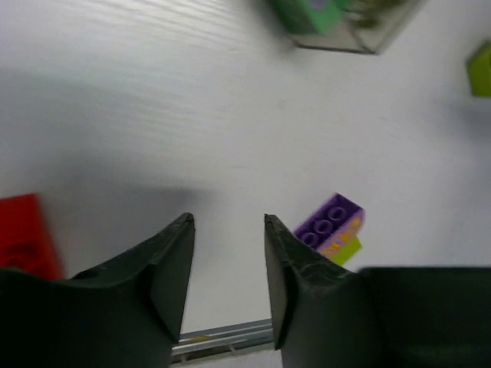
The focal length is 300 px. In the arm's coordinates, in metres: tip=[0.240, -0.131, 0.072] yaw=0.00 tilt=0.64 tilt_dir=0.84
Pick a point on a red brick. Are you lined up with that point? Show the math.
Red brick: at (23, 245)
Where the gripper would land, going straight down: (191, 177)
Gap right in the image ≈ -0.097 m
Gap up in the image ≈ -0.014 m
Image right, in the arm's axes = (cos(yaw), sin(yaw)) = (cos(0.00), sin(0.00)) = (1.000, 0.000)
Image up, in the arm's axes = (-sin(yaw), cos(yaw)) = (0.000, 1.000)
Move = gap right × image right + gap up × image up = -0.097 × (1.000, 0.000) + (-0.014) × (0.000, 1.000) = (-0.097, -0.014) m
New position = tip + move = (0.240, -0.131) + (-0.097, -0.014) = (0.143, -0.145) m
Length of the move = √((-0.097)² + (-0.014)²) = 0.098 m
Lined up (within 0.02 m)? 0.098 ≥ 0.02, so no
